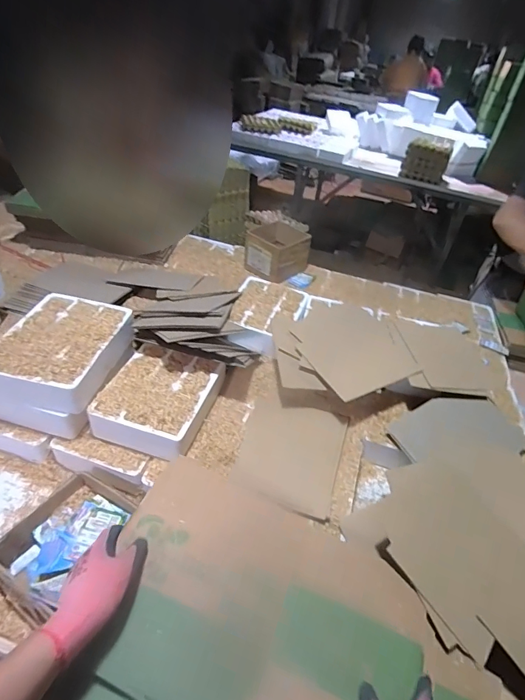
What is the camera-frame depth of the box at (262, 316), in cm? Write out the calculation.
Opposite edges: (282, 283), (255, 351)
Physical size across the view ≈ 19.5 cm
Size in pixels = √((282 − 255)² + (351 − 283)²) = 73 px
Focal length ≈ 400 px
Distance = focal length × physical size / size in pixels = 400 × 19.5 / 73 = 106.8 cm
